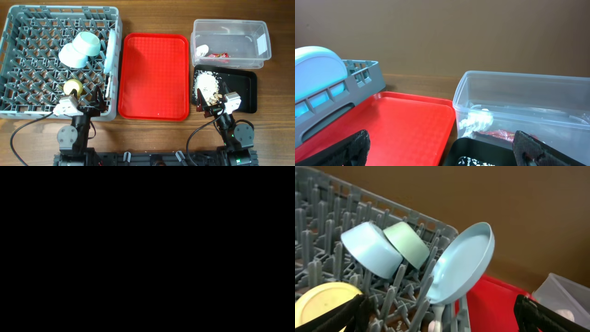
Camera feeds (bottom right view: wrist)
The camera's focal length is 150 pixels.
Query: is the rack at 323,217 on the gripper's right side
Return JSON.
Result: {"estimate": false}
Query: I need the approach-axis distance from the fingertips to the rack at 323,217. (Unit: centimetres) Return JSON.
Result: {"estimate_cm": 24.9}
